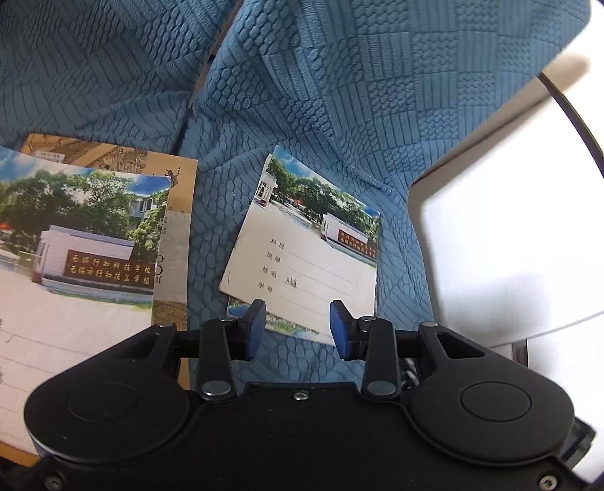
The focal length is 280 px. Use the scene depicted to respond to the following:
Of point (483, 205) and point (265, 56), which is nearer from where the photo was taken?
point (265, 56)

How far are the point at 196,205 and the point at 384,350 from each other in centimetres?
21.8

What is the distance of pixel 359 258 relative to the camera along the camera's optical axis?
331 mm

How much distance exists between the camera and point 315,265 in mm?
290

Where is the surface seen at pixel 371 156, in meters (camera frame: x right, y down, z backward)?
(0.103, -0.118, -0.387)

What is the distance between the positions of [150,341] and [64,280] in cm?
10.2

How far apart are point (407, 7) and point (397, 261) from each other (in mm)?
320

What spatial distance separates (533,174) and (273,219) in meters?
0.42

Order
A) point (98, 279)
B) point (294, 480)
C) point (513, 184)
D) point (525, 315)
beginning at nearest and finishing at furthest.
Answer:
1. point (294, 480)
2. point (98, 279)
3. point (525, 315)
4. point (513, 184)

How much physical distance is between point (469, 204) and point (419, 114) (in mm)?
210

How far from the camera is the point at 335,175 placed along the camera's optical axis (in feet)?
1.24

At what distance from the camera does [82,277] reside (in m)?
0.13

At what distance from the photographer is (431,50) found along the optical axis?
24.3 cm

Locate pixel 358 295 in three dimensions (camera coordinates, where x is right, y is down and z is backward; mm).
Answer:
(64, 63, -303)

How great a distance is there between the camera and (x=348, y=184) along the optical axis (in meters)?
0.39

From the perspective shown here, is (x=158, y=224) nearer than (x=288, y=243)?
Yes

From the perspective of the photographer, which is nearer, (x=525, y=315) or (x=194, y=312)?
(x=194, y=312)

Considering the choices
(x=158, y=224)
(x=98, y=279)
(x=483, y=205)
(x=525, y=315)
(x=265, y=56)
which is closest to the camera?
(x=98, y=279)

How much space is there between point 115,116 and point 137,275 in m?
0.18

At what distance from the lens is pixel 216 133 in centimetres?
29.6

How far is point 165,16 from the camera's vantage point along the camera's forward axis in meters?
0.20

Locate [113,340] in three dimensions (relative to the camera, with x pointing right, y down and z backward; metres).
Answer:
(-0.109, 0.059, -0.129)

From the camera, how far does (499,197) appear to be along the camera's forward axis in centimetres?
38.8
